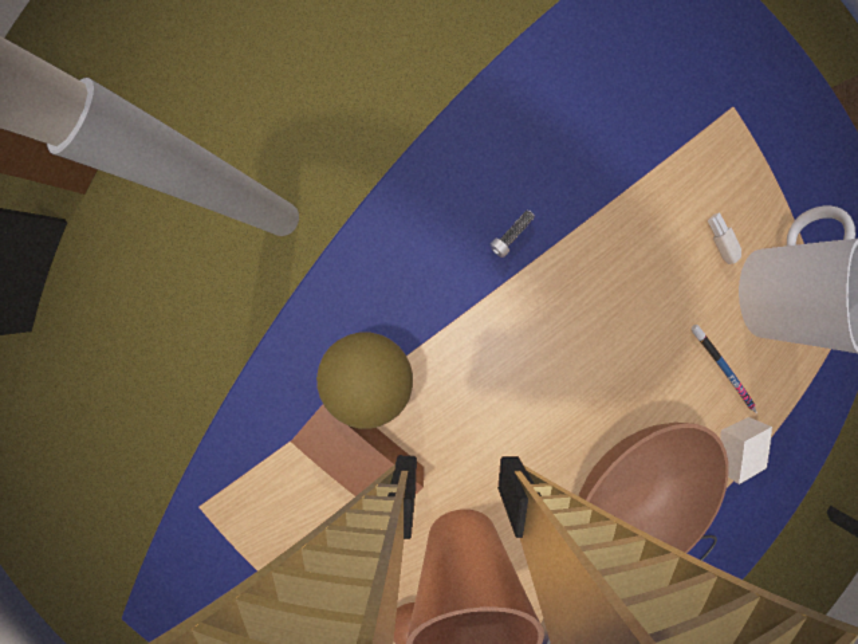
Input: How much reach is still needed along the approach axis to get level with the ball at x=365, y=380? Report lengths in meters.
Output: About 0.068 meters.
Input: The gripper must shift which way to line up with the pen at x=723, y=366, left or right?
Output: Right, I think.
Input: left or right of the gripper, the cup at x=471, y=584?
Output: Hmm, right.
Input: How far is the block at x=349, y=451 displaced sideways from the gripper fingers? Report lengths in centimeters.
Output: 6.0 centimeters to the left or so.
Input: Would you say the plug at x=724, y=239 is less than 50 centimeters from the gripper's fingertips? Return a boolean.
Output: true
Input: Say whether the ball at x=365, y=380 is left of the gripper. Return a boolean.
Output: true
